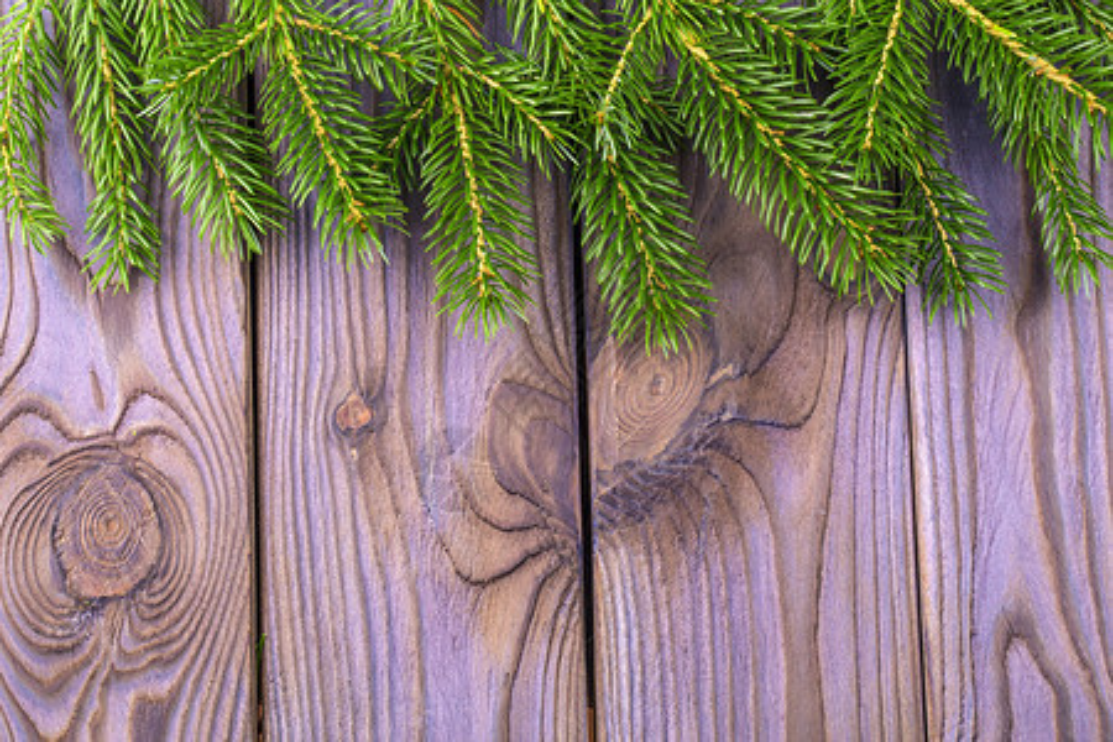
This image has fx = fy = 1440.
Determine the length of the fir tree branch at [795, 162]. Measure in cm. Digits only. 10.0
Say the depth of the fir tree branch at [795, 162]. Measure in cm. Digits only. 42.4
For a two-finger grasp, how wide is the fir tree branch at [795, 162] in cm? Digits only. 2.9
